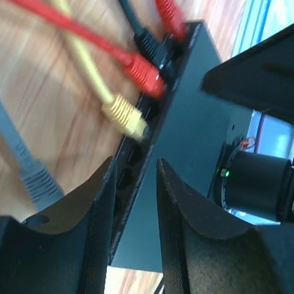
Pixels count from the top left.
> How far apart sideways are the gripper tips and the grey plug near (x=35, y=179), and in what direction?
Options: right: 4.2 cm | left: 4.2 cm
left: 4.2 cm
